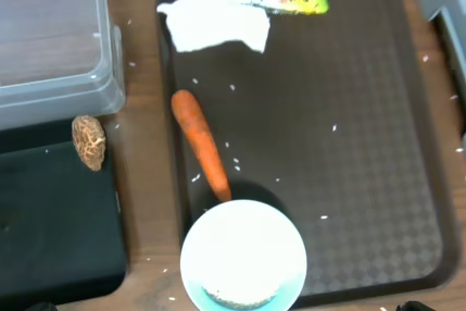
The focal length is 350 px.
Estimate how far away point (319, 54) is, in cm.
42.3
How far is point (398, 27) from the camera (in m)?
0.429
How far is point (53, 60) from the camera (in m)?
0.418
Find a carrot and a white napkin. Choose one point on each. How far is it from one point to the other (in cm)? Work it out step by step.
Carrot: at (187, 110), depth ≈ 38.2 cm
White napkin: at (206, 22), depth ≈ 41.4 cm
Offset in the image plane ≈ 11.4 cm
Depth offset = 41.4 - 38.2 = 3.2 cm
Total distance = sqrt(offset in the image plane^2 + depth offset^2) = sqrt(11.4^2 + 3.2^2) = 11.8 cm
